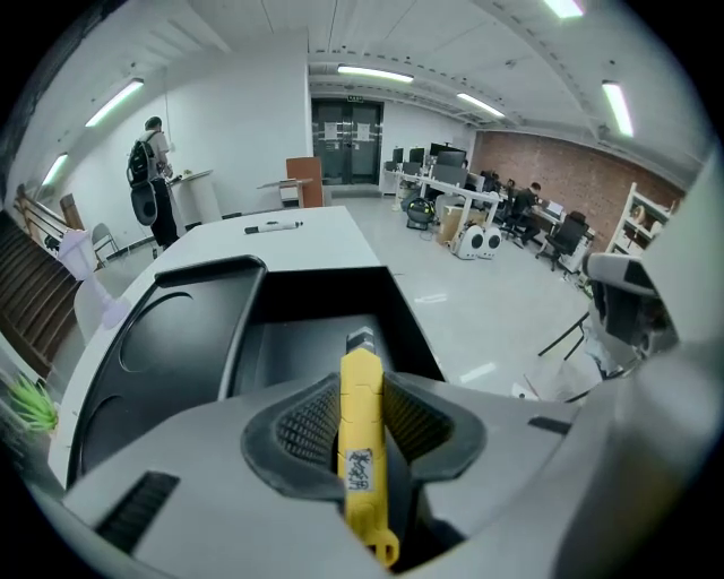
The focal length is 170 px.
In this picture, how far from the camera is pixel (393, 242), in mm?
2227
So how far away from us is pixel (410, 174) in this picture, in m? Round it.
2.99
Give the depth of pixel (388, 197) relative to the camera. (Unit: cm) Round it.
455
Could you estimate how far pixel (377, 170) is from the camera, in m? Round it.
4.44
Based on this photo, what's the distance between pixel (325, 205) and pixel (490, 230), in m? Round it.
2.85
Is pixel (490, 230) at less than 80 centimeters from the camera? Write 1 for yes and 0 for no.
0
